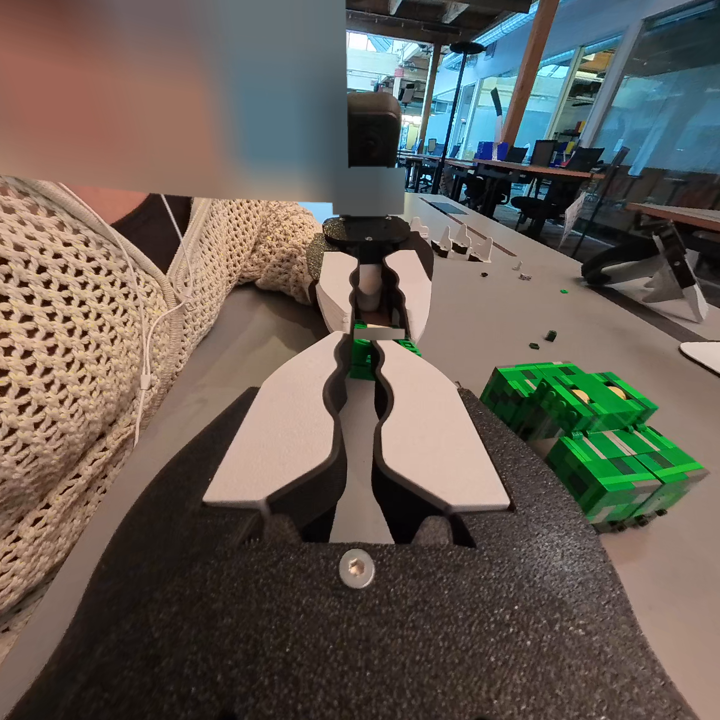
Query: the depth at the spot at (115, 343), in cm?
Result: 18.0 cm.
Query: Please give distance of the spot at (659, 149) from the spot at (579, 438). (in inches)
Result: 224.4 in.
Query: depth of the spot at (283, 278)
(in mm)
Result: 353 mm.
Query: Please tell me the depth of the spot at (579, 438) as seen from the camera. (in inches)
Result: 6.5 in.
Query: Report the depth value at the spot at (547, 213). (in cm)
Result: 304.6 cm.
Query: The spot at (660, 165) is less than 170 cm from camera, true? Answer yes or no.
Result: No.
